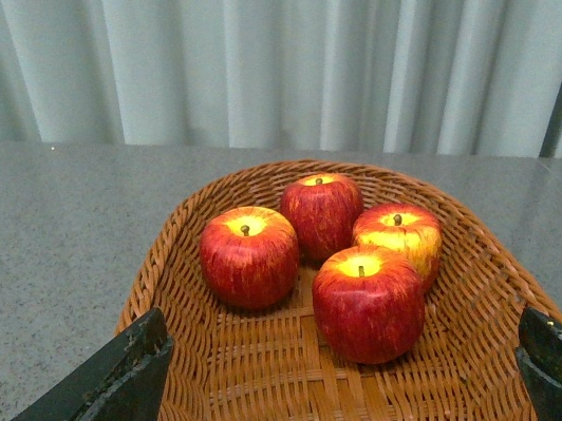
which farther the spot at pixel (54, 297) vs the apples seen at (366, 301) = spot at pixel (54, 297)
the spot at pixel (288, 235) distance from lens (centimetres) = 29.4
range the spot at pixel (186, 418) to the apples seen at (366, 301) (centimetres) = 11.4
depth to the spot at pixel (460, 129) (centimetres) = 62.7
